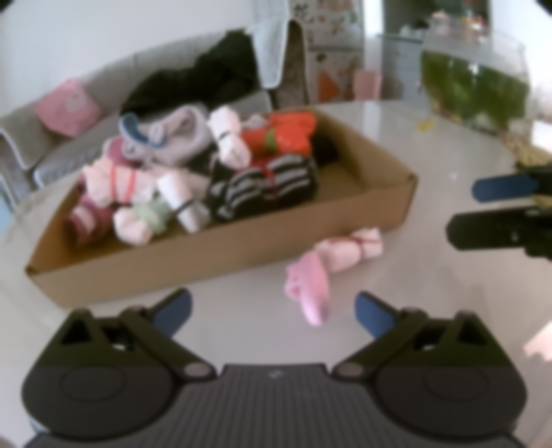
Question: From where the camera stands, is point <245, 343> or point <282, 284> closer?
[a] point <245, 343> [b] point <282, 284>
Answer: a

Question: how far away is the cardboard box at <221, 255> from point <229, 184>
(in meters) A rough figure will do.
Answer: 0.05 meters

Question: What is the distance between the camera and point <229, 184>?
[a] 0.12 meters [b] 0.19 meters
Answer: b

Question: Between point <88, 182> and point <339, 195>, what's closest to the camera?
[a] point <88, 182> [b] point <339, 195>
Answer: a

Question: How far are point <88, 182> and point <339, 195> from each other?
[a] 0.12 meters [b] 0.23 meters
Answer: b

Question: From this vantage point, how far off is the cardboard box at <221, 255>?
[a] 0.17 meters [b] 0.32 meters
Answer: a

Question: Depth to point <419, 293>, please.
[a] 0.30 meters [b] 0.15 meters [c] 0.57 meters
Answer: b

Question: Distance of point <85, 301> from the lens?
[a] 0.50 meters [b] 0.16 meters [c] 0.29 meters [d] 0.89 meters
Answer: b

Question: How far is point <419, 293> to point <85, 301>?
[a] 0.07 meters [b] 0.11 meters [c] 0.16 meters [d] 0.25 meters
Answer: d

